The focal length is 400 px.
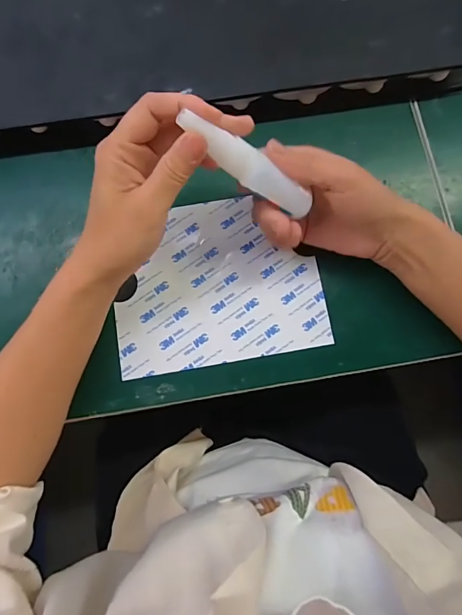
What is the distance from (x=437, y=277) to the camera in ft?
0.99

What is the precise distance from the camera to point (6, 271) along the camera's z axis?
1.101ft

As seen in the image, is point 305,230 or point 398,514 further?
point 305,230

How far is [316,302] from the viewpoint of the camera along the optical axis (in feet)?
1.12

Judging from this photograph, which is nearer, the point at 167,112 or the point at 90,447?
the point at 167,112

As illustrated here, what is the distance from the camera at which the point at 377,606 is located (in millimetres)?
236

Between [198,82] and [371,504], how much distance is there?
332 millimetres

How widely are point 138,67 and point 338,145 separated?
19.0 cm

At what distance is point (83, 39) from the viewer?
1.004 feet

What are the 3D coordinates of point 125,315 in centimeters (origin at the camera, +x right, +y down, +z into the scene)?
(-8.8, 0.4, 33.5)

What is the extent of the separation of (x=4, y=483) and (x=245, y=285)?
8.65 inches

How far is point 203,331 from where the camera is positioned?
1.103ft

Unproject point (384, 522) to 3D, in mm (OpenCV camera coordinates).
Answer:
(89, 122, 259)

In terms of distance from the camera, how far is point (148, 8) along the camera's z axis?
1.046 feet

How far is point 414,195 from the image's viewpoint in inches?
13.97

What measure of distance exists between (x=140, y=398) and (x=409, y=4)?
39.6cm

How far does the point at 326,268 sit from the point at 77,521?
1.487 ft

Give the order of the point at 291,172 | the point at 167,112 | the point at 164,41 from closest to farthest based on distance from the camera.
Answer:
the point at 167,112, the point at 291,172, the point at 164,41

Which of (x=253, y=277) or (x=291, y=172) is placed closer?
(x=291, y=172)

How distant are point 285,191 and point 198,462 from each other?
1.096 ft

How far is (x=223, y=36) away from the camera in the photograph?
1.047 ft

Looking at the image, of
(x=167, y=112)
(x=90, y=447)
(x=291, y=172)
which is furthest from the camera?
(x=90, y=447)

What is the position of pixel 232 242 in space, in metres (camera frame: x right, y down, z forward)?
(0.002, -0.058, 0.343)
